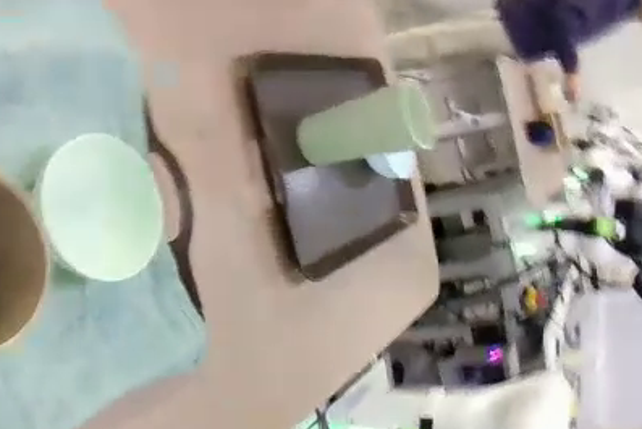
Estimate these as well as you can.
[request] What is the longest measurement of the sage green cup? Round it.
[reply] ~7 in
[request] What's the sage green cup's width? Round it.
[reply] ~3 in
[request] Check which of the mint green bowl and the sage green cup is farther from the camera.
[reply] The sage green cup
